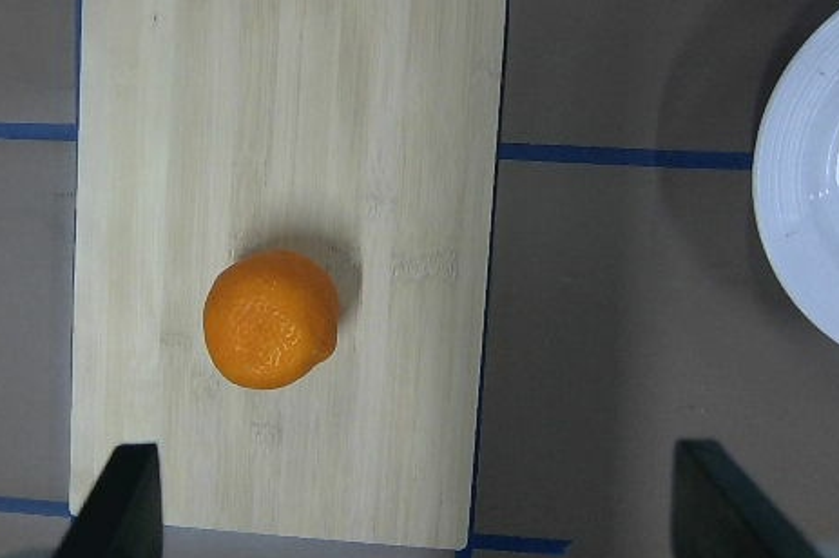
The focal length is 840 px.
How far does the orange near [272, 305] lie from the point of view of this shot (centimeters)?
42.2

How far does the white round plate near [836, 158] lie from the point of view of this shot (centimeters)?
46.2

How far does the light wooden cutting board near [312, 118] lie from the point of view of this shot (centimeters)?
48.3

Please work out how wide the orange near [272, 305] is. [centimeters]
7.0

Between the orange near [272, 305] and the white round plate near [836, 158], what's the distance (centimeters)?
31.8

